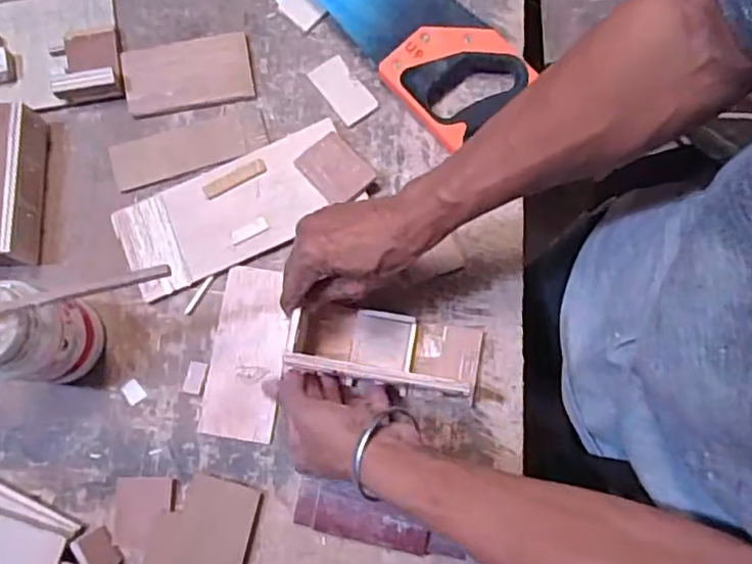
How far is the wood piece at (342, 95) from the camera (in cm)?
64.5
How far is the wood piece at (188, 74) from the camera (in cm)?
64.9
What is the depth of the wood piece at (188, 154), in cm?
63.6
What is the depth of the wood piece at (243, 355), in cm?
59.6
